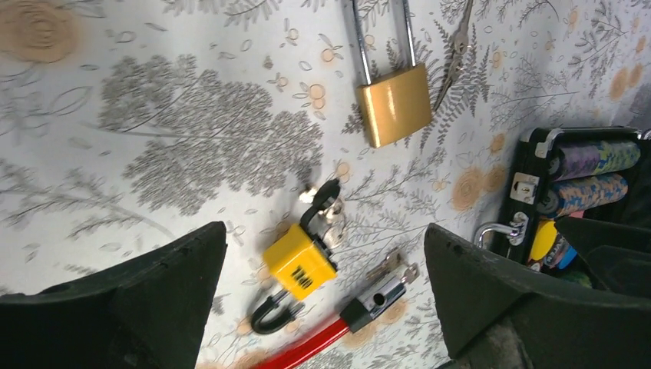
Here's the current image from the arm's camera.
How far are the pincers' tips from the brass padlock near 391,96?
123 mm
